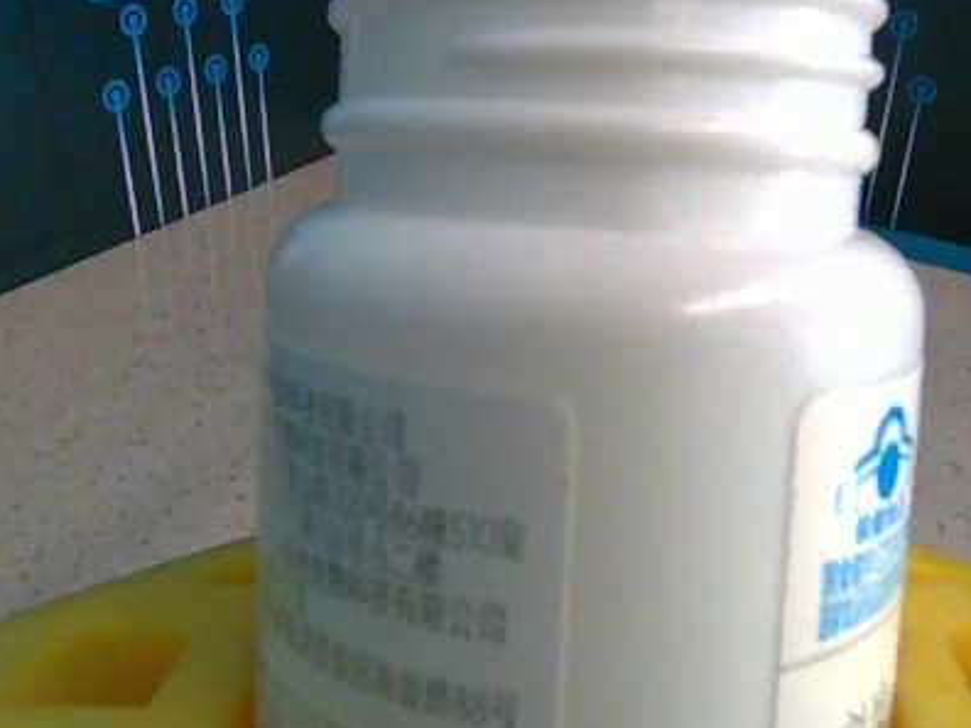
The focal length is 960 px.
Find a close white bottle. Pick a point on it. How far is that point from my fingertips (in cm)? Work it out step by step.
Where the fingertips would meet: pixel (557, 579), depth ≈ 9.3 cm
Close white bottle: pixel (594, 452), depth ≈ 5.3 cm
Forward = object depth - fingertip depth = 5.3 - 9.3 = -4.0 cm
Right of the fingertips ≈ 0.1 cm
Down from the fingertips ≈ -2.2 cm
Straight-line distance = sqrt(forward^2 + right^2 + down^2) = sqrt((-4.0)^2 + 0.1^2 + (-2.2)^2) = 4.6 cm
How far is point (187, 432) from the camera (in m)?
0.395
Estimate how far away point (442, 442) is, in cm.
5.4
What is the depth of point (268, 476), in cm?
6.3
